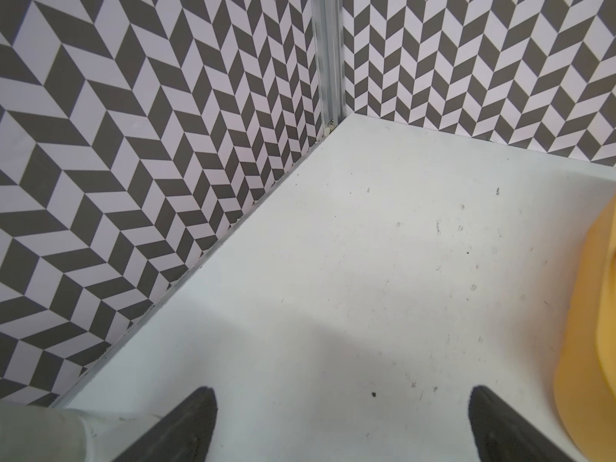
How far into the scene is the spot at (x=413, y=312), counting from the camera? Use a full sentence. From the viewpoint of this photo, the spot at (x=413, y=312) is 22.2 centimetres away.
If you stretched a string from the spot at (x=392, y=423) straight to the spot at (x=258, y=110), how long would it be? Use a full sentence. The real-world distance between the spot at (x=392, y=423) and the spot at (x=258, y=110) is approximately 38.1 centimetres.
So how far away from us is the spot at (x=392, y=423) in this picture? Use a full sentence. From where the picture was taken, the spot at (x=392, y=423) is about 16.8 centimetres away.
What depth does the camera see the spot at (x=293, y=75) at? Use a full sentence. The range from the camera to the spot at (x=293, y=75) is 42.5 centimetres.
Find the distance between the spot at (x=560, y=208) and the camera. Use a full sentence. From the viewpoint of this photo, the spot at (x=560, y=208) is 28.4 centimetres away.
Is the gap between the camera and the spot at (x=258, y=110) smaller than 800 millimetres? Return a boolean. True
